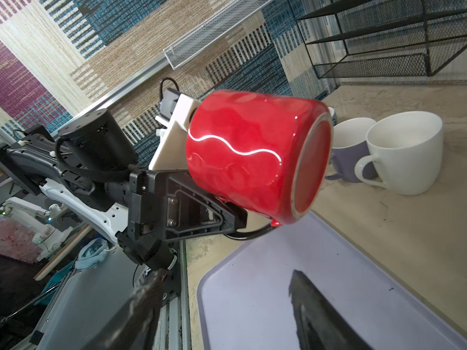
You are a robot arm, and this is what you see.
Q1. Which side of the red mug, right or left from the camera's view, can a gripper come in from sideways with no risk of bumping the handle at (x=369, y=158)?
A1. left

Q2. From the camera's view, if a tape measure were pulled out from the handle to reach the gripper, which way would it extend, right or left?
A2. left

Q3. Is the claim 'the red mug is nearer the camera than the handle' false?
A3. no

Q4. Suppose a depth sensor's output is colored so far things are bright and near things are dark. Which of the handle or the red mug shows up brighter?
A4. the handle

